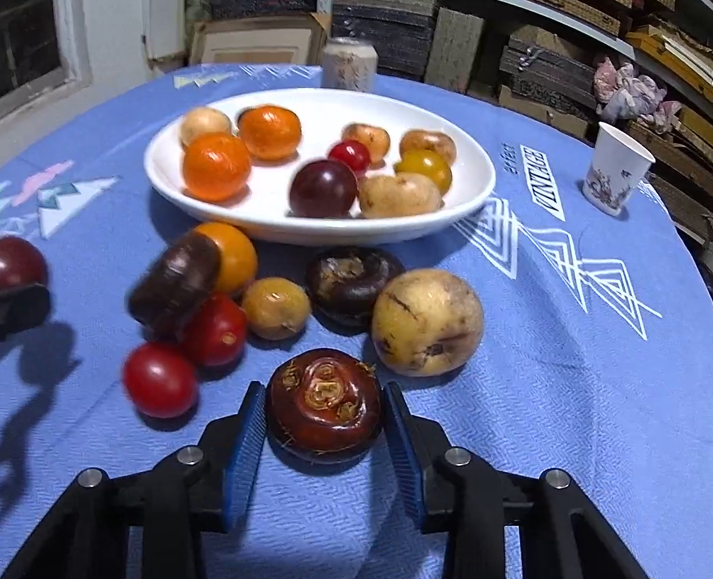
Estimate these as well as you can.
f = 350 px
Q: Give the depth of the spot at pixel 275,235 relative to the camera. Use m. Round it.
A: 0.16 m.
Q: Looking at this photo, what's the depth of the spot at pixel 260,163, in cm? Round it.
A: 25 cm.
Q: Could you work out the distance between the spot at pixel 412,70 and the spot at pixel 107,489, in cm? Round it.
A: 143 cm.
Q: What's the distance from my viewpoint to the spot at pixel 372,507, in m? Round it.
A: 0.11 m.
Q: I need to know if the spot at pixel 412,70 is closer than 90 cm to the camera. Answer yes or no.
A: No.
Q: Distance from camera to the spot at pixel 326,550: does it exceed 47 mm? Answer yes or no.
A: Yes.
